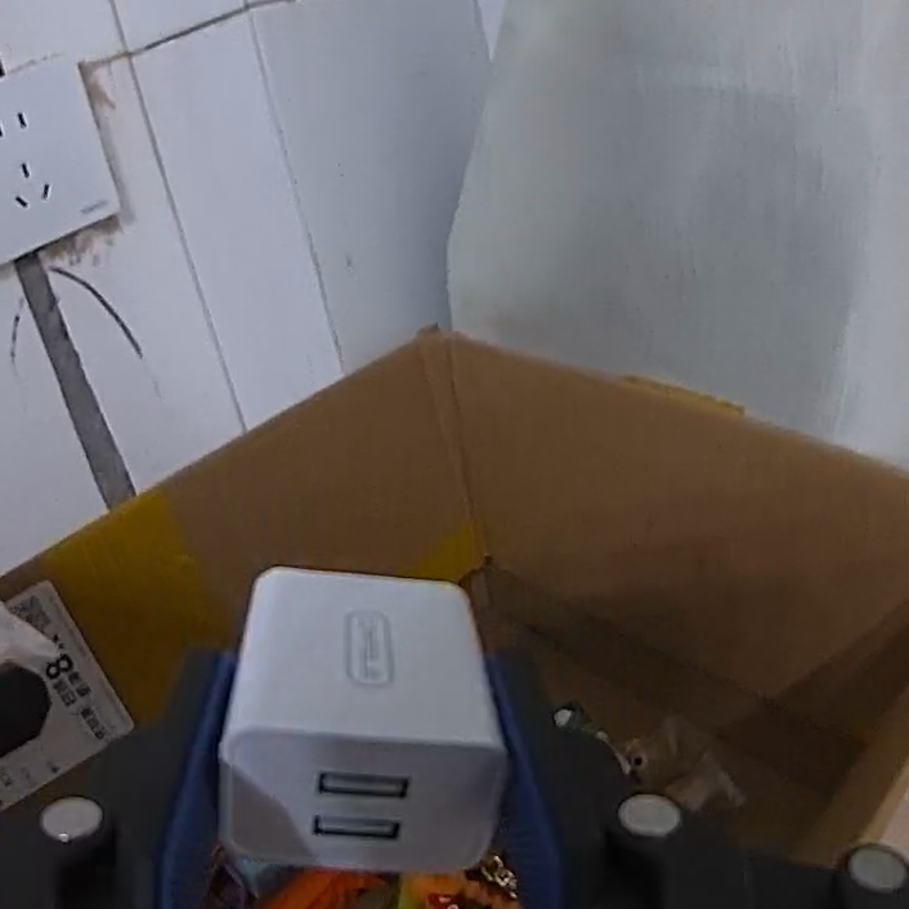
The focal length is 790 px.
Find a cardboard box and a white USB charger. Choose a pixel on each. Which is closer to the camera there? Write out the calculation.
Cardboard box: pixel (788, 591), depth: about 23.2 cm
White USB charger: pixel (358, 748), depth: about 9.7 cm
Compare the depths: 9.7 < 23.2
Closer to the camera: white USB charger
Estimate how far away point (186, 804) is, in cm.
8.4
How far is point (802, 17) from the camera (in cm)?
13.7
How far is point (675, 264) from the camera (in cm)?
21.1
